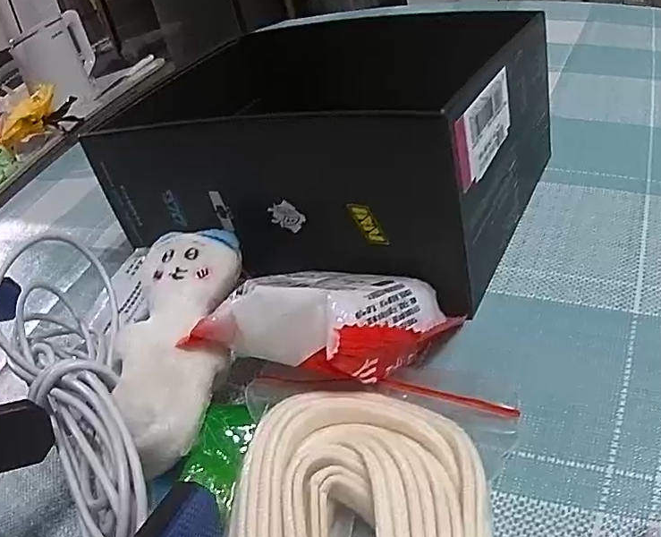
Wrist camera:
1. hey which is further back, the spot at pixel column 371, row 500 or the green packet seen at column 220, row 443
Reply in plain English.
Depth comparison of the spot at pixel column 371, row 500 and the green packet seen at column 220, row 443: the farther is the green packet seen at column 220, row 443.
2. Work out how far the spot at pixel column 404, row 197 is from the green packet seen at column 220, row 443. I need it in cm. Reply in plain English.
The spot at pixel column 404, row 197 and the green packet seen at column 220, row 443 sit about 8.7 cm from each other.
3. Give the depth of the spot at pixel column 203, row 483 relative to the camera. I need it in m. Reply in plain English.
Along the camera's viewing axis, the spot at pixel column 203, row 483 is 0.133 m out.
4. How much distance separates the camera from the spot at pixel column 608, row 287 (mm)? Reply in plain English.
The distance from the camera to the spot at pixel column 608, row 287 is 172 mm.
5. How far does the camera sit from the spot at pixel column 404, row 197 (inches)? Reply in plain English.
Measured from the camera, the spot at pixel column 404, row 197 is 6.3 in away.
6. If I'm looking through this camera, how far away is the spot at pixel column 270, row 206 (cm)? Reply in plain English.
From the viewpoint of this photo, the spot at pixel column 270, row 206 is 19.3 cm away.
